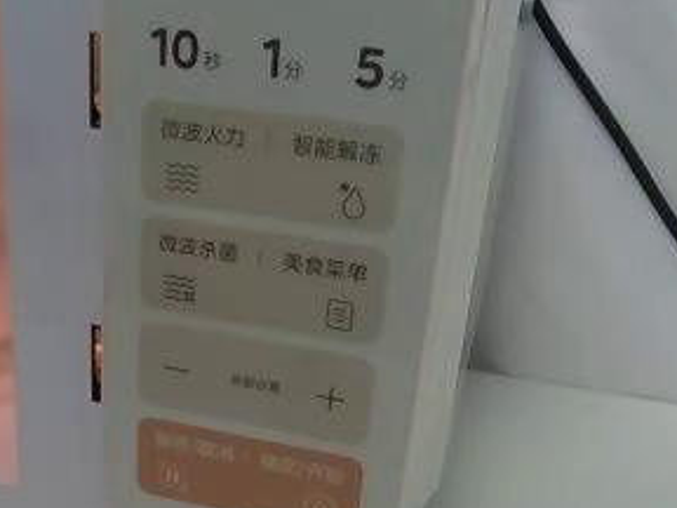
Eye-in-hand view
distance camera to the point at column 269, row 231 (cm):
20.7
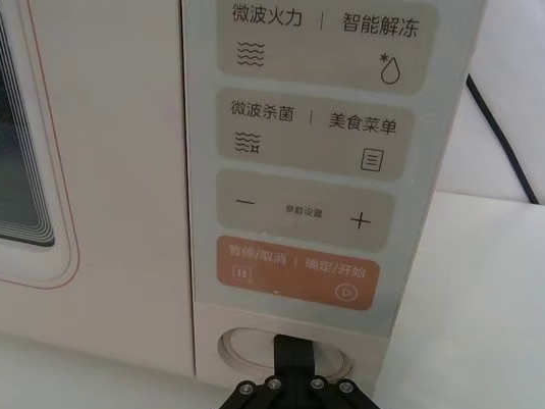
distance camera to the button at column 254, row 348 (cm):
17.1
